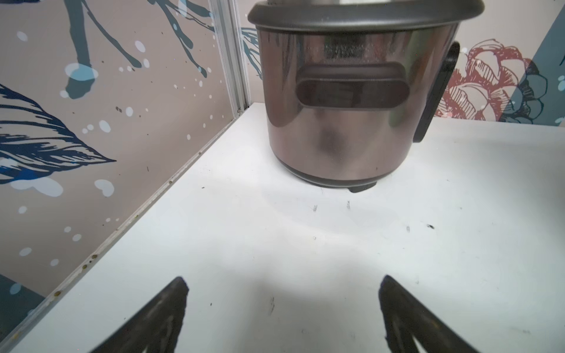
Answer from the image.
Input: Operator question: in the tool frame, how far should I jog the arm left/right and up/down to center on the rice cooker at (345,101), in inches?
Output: It's 1.8 inches right and 2.6 inches up in the gripper's frame.
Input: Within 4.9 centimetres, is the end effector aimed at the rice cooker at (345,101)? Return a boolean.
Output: false
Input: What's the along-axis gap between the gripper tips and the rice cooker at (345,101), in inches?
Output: It's 3.3 inches.
